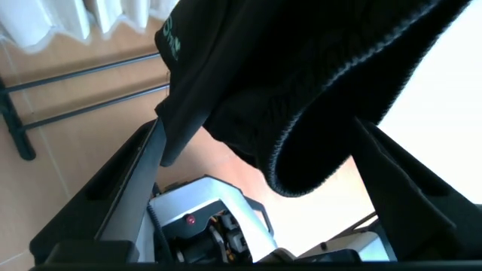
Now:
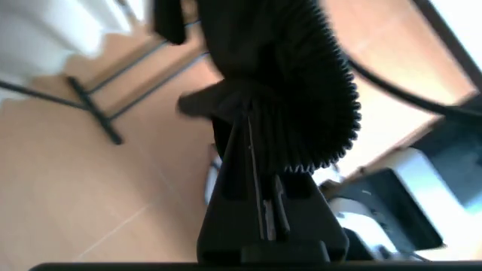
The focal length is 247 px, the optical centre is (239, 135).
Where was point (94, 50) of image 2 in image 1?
[34, 44]
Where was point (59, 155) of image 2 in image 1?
out of view
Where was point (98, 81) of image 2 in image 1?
[25, 80]
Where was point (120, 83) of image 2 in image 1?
[56, 90]
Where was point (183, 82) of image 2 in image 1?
[130, 110]
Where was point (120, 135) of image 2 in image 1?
[34, 148]
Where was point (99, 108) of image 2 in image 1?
[17, 111]
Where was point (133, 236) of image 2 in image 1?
out of view
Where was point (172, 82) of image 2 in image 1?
[119, 105]
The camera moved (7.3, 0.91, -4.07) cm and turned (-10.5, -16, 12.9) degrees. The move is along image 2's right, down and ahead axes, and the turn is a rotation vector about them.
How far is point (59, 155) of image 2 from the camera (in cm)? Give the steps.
Match in image 1: out of view, so can't triangulate
Depth by eye ≈ 117.1 cm
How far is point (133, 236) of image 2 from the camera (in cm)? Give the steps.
Match in image 1: out of view, so can't triangulate
Depth by eye ≈ 117.2 cm
